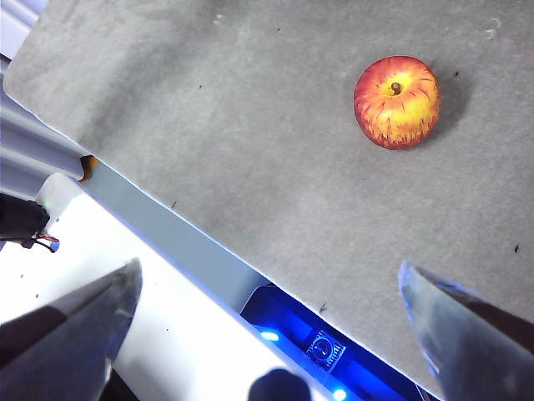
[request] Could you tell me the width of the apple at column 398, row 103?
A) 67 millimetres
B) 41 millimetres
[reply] A
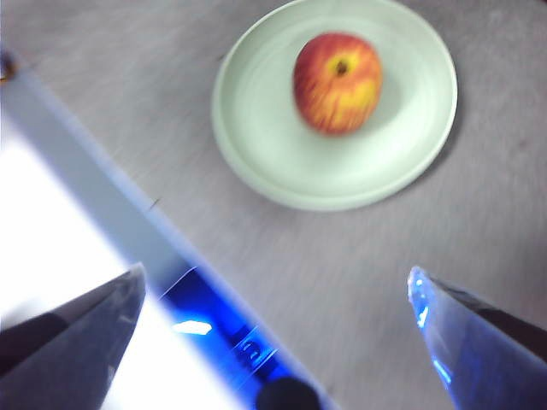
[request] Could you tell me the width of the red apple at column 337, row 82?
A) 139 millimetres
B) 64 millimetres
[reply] B
